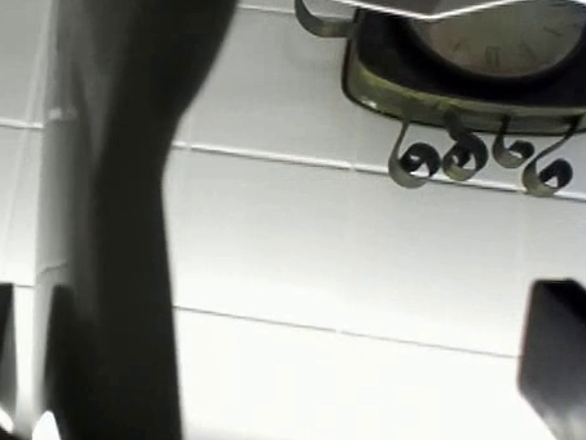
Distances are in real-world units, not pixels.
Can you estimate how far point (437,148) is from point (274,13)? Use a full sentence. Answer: Taking depth into account, point (274,13) and point (437,148) are 15.3 centimeters apart.
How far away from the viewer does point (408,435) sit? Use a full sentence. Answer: From where the picture was taken, point (408,435) is about 61.8 centimeters away.
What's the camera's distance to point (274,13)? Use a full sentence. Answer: The depth of point (274,13) is 69.4 centimeters.
